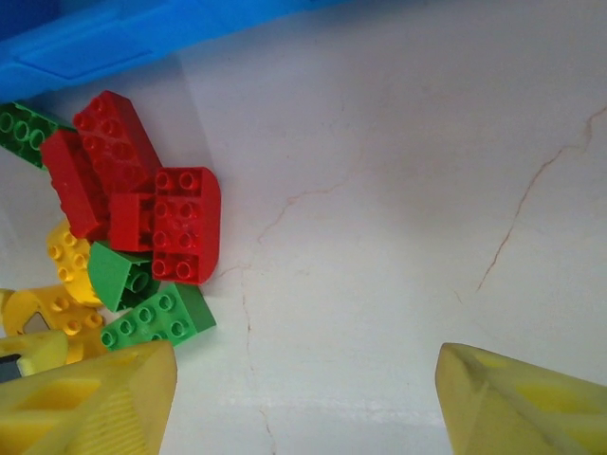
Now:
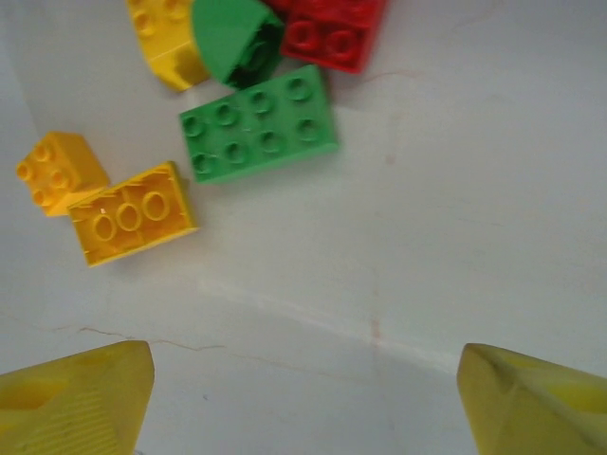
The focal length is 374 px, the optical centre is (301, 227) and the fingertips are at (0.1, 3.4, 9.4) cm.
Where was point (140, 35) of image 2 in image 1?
[65, 281]
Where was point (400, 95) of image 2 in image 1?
[243, 281]
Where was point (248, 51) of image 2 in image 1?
[130, 283]
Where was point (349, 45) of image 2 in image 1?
[189, 269]
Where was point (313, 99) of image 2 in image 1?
[177, 306]
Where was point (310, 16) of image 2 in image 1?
[164, 253]
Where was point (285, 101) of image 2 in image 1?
[161, 312]
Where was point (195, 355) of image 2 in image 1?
out of view
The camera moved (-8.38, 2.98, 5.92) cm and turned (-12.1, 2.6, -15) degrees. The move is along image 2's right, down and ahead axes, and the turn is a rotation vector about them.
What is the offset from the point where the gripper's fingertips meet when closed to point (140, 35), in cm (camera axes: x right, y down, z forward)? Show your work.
In image 1: (65, 281)
Lens distortion: small
Without the rotation = (65, 281) rotated by (12.1, -2.6, 15) degrees = (43, 135)
Shift in y = 135 − 35 = 100 px
Pixels from centre = 135 − 227 = -92 px
Depth = (focal length × move down − pixels from centre × move ahead) / shift = (374 × 2.98 − (-92) × 5.92) / 100 = (1114.52 − (-544.64)) / 100 = 1659.16 / 100 = 16.6 cm
Right of the camera = (x − centre x) × depth / focal length = (140 − 301) × 16.6 / 374 = -7.1 cm
Down from the camera = (y − centre y) × depth / focal length = (35 − 227) × 16.6 / 374 = -8.5 cm
From the fingertips = (right, down, depth) − fingertips = (-7.1, -8.5, 16.6) − (0.1, 3.4, 9.4) = (-7.2, -11.9, 7.2) cm
Between the fingers? no
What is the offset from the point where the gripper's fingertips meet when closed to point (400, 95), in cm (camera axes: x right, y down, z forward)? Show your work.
In image 1: (243, 281)
Lens distortion: small
Without the rotation = (243, 281) rotated by (12.1, -2.6, 15) degrees = (224, 183)
Shift in x = 224 − 400 = -176 px
Pixels from centre = 224 − 301 = -77 px
Depth = (focal length × move right − pixels from centre × move ahead) / shift = (374 × (-8.38) − (-77) × 5.92) / (-176) = (-3134.12 − (-455.84)) / (-176) = -2678.28 / (-176) = 15.2 cm
Right of the camera = (x − centre x) × depth / focal length = (400 − 301) × 15.2 / 374 = 4.0 cm
Down from the camera = (y − centre y) × depth / focal length = (95 − 227) × 15.2 / 374 = -5.4 cm
From the fingertips = (right, down, depth) − fingertips = (4.0, -5.4, 15.2) − (0.1, 3.4, 9.4) = (3.9, -8.8, 5.8) cm
Between the fingers? no
